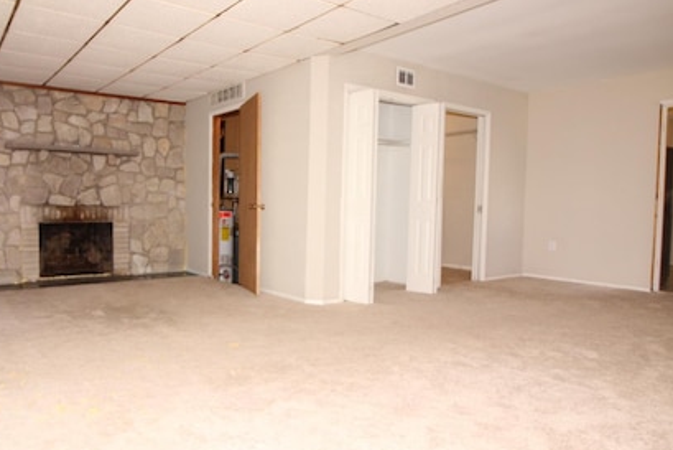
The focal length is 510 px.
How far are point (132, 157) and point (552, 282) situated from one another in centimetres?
593

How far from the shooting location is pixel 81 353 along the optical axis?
3142 millimetres

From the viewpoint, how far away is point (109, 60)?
510cm

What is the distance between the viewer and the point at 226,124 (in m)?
6.94

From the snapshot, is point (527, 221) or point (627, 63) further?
point (527, 221)

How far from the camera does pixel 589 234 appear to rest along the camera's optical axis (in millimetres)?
7268

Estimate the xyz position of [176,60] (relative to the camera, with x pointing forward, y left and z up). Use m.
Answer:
(5.17, 1.65, 1.69)

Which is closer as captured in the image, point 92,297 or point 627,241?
point 92,297

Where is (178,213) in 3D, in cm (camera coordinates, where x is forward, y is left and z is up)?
(739, 236, 17)

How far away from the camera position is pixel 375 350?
3.58 meters

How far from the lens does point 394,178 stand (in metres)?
6.82

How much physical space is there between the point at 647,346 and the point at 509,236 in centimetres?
371

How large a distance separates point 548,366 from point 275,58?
12.1 feet

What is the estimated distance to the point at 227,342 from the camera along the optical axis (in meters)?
3.61

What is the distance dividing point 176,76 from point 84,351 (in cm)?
369

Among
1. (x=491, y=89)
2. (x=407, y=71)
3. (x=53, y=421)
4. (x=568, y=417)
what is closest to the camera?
(x=53, y=421)

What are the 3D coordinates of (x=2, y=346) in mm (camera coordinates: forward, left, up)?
(3210, 2289, -834)

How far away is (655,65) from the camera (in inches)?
255

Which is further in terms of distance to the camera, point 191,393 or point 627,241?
point 627,241

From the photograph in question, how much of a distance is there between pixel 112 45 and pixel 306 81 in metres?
1.91

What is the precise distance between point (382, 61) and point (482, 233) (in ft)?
9.07

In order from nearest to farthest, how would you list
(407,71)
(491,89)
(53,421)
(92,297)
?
(53,421) < (92,297) < (407,71) < (491,89)

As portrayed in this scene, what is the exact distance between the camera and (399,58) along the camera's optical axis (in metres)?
5.84
